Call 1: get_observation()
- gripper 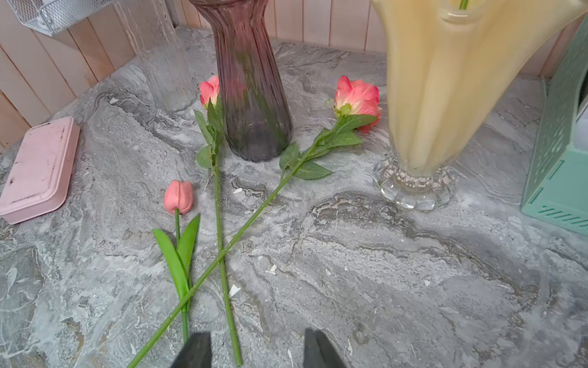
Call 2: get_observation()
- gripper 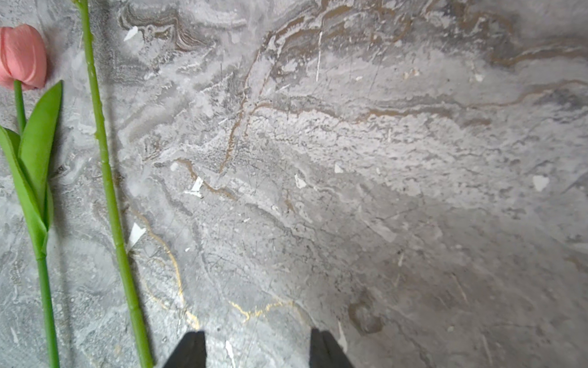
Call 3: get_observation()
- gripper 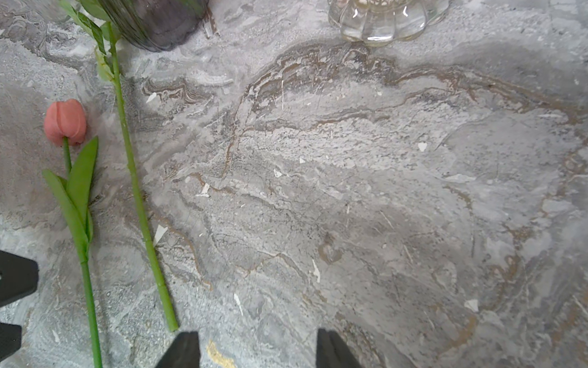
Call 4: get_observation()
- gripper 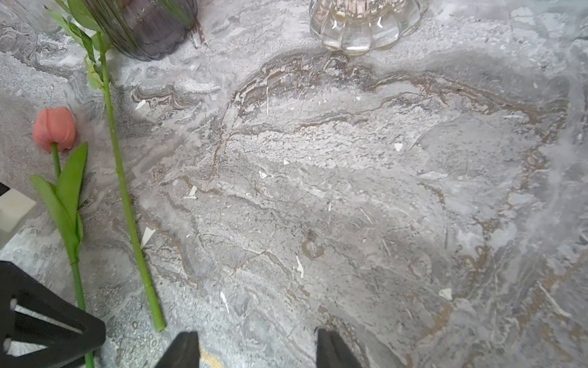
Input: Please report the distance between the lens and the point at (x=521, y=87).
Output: 8.2 inches.
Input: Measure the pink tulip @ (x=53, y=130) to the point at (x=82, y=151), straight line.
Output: 1.3 inches.
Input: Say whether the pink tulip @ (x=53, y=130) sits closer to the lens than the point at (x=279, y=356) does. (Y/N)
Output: N.
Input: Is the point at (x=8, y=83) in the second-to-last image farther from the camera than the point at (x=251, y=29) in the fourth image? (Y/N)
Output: Y.
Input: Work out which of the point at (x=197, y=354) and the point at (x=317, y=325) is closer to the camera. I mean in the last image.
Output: The point at (x=197, y=354).
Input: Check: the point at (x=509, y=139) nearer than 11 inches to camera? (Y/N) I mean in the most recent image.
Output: Y.
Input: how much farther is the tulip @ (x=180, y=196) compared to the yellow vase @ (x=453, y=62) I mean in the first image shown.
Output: 6.0 inches.
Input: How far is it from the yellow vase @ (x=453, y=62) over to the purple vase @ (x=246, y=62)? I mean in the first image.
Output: 8.4 inches.
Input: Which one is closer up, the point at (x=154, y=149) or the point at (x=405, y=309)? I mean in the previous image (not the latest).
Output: The point at (x=405, y=309).
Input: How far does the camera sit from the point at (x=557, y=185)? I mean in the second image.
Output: 5.1 inches.
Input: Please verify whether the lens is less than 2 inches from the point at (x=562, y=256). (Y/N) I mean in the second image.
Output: N.
